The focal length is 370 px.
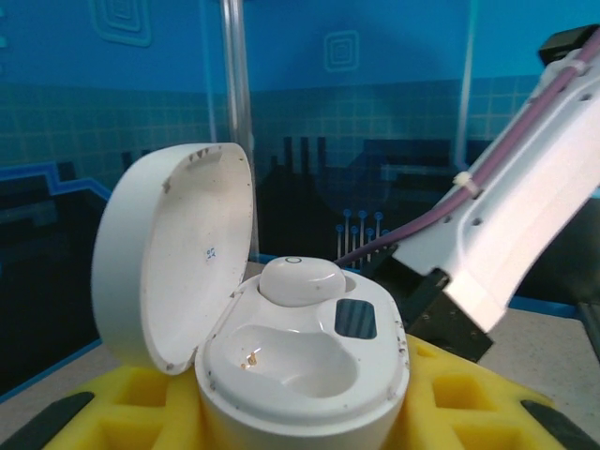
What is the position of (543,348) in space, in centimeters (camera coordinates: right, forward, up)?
(36.7, 54.5, -18.7)

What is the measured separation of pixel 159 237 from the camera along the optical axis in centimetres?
6.8

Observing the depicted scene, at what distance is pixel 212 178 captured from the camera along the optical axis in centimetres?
8.5

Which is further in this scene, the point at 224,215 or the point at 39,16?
the point at 39,16

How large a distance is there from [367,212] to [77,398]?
0.785m

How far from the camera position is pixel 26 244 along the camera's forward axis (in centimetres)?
51.8

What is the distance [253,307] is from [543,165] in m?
0.191

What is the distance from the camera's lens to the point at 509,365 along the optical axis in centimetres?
51.1

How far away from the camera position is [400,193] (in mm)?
773

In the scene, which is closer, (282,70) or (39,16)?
(39,16)

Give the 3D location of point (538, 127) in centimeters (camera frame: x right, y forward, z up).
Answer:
(13.8, 20.9, 5.6)

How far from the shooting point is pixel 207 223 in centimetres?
8.8

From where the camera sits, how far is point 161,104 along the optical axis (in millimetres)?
703

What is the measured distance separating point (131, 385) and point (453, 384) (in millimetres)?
59

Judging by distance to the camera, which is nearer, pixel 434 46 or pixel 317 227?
pixel 434 46

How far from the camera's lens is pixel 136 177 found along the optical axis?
5.4 cm

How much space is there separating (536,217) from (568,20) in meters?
0.580
